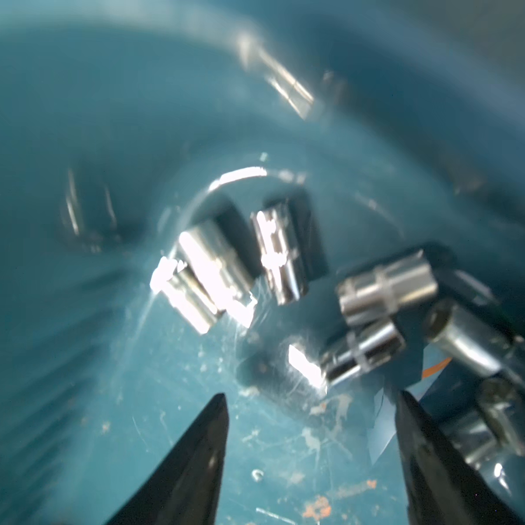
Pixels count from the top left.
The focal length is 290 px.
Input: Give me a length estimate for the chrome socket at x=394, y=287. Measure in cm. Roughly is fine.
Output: 3 cm.
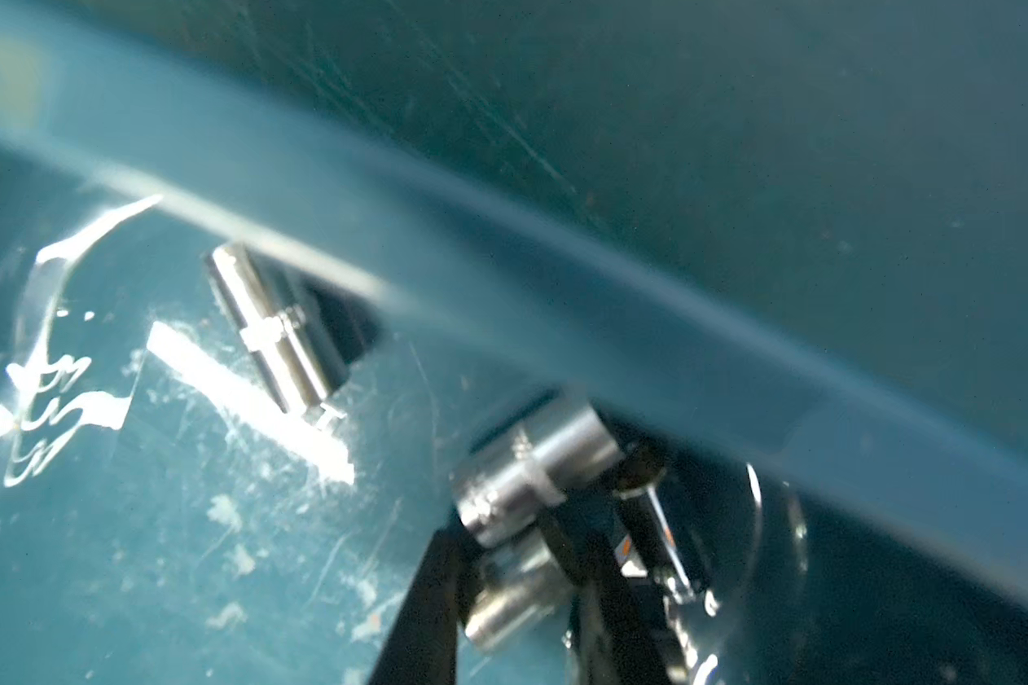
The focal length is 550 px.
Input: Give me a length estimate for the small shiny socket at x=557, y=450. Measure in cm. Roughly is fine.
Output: 3 cm.
